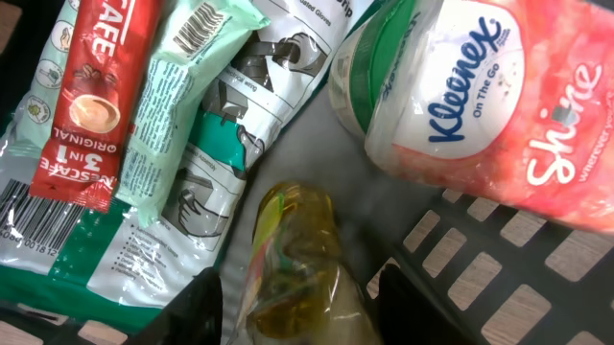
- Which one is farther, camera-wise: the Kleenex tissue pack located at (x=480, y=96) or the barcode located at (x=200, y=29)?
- the barcode
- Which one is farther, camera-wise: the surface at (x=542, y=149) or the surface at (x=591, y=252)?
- the surface at (x=591, y=252)
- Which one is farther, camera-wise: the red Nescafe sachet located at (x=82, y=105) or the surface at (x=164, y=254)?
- the surface at (x=164, y=254)
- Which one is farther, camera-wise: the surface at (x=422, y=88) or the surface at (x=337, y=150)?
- the surface at (x=337, y=150)
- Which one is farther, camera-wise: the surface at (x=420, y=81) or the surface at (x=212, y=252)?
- the surface at (x=212, y=252)
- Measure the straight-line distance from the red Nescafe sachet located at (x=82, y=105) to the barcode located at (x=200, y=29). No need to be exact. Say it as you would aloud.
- six centimetres
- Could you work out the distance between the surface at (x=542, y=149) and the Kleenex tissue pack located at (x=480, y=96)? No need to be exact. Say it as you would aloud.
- two centimetres
